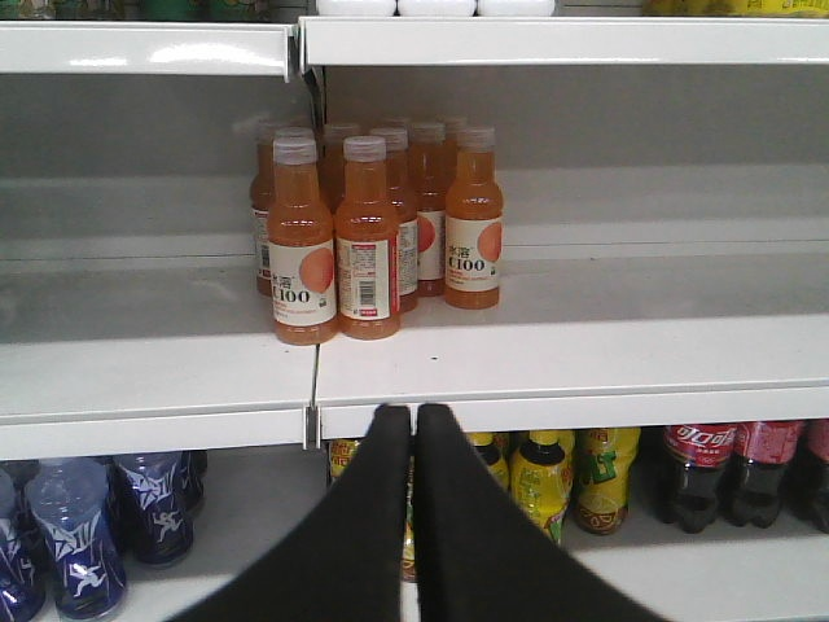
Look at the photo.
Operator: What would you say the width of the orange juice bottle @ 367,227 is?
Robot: 5.7 cm
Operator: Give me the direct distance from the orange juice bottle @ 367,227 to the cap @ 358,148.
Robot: 7.4 cm
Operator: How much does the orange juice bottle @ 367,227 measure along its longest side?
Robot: 19.9 cm
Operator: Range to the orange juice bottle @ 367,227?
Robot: 61.1 cm
